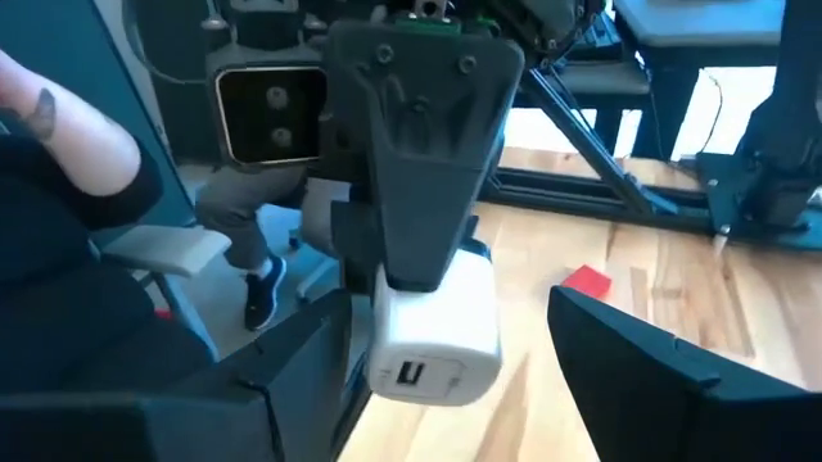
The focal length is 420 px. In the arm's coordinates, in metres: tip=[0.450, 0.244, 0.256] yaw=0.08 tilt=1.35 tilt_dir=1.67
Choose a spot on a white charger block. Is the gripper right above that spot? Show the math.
White charger block: at (430, 327)
Where the gripper would land: (460, 301)
Offset right in the image ≈ -0.008 m
Offset up in the image ≈ -0.010 m
Image right, in the arm's axes = (cos(yaw), sin(yaw)) = (cos(0.08), sin(0.08)) = (0.997, 0.080)
Image up, in the arm's axes = (-sin(yaw), cos(yaw)) = (-0.080, 0.997)
Move = offset right * image right + offset up * image up = -0.008 * (0.997, 0.080) + (-0.010) * (-0.080, 0.997) = (-0.007, -0.011) m
Target = tip + move = (0.450, 0.244) + (-0.007, -0.011) = (0.443, 0.233) m
Length of the move = sqrt((-0.007)^2 + (-0.011)^2) = 0.013 m
Lined up (within 0.02 m)? 0.013 < 0.02, so yes
